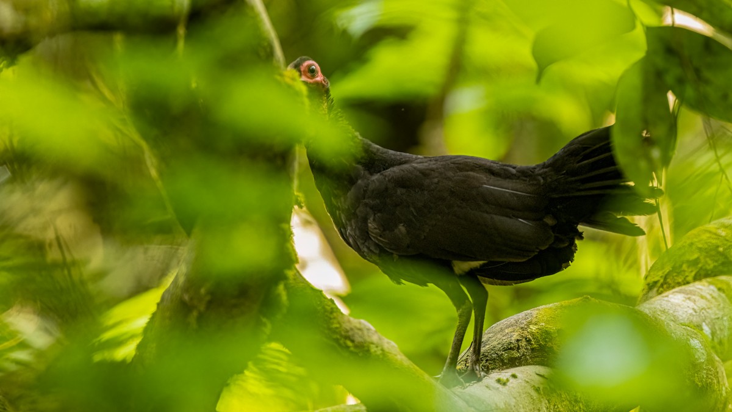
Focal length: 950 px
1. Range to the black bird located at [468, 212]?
121.8 centimeters
